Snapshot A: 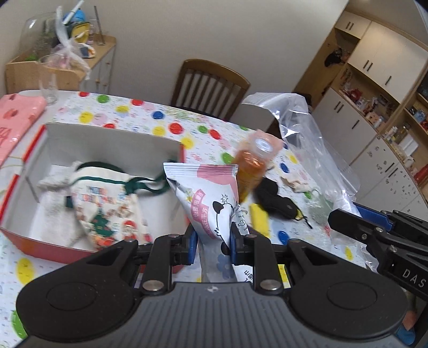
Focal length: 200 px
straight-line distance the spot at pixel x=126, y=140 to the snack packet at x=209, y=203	0.266 m
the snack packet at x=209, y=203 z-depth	0.126 m
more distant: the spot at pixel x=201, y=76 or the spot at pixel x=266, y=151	the spot at pixel x=201, y=76
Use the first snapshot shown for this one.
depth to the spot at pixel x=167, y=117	0.572 m
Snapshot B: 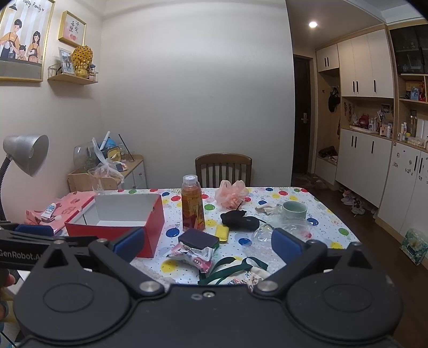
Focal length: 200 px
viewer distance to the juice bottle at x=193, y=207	0.588 m
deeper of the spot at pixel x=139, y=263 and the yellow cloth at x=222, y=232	the yellow cloth at x=222, y=232
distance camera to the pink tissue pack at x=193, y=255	0.441 m
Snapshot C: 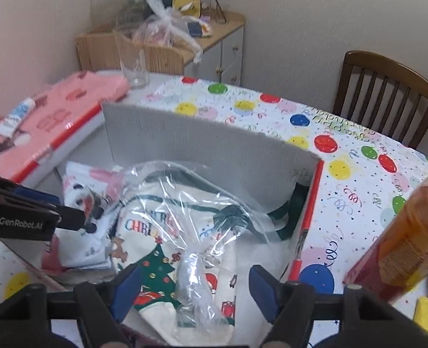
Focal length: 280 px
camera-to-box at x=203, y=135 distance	0.303 m
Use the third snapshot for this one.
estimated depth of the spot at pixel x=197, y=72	0.708 m
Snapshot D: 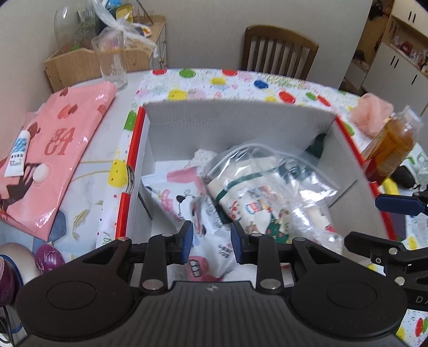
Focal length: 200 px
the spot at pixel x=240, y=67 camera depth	1.074 m
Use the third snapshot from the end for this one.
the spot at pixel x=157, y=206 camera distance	0.612 m
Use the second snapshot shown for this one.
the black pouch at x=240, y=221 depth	0.620 m
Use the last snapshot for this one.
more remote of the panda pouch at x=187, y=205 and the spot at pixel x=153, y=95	the spot at pixel x=153, y=95
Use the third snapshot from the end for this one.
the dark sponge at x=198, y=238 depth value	0.547 m
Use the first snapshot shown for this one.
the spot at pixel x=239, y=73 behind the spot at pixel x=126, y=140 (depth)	0.796 m
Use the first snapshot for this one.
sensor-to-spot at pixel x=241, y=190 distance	0.353 m
